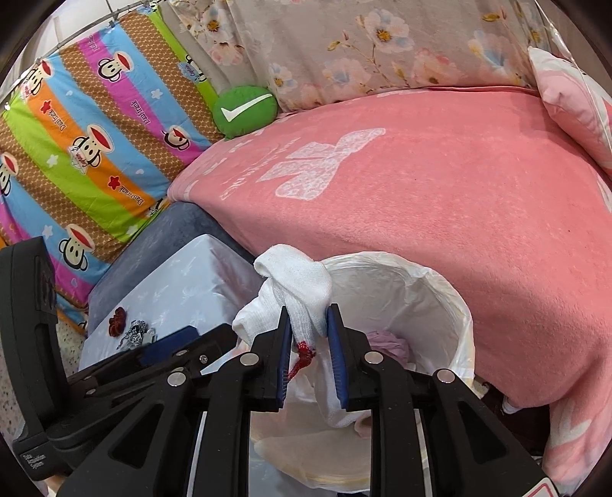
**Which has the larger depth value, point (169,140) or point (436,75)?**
Point (169,140) lies farther out.

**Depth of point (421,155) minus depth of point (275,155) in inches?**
Just about -10.7 inches.

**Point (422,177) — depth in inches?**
That's 11.5 inches.

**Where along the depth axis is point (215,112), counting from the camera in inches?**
Roughly 41.0 inches.

